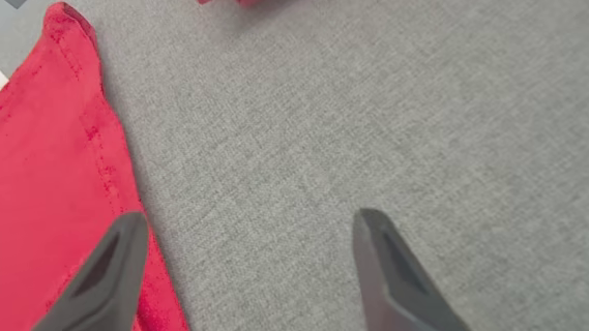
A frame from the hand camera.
- range to the point at (113, 163): 19.7 cm
- closer: the point at (573, 309) or the point at (287, 311): The point at (573, 309)
- farther from camera (the point at (118, 265) vs the point at (123, 84)): The point at (123, 84)
- depth reading for the point at (507, 112): 12.9 cm
- the point at (4, 307) z-depth: 19.3 cm
